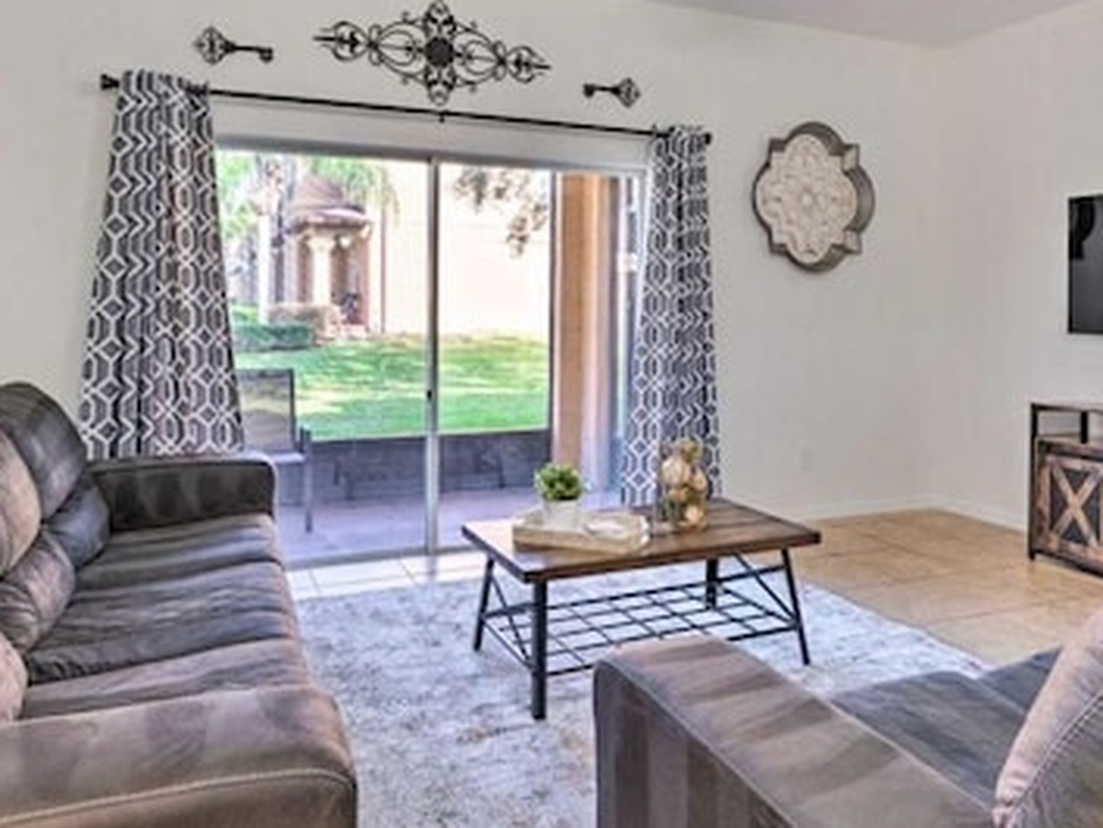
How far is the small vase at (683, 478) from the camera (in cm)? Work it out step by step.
Edges: (683, 438), (685, 529)
True size ≈ 30.4 cm
Size in the image = √((685 - 683)² + (529 - 438)²) = 91 px
Focal length ≈ 860 px
Distance from the camera = focal length · true size / size in the image = 860 · 30.4 / 91 = 287.3 cm
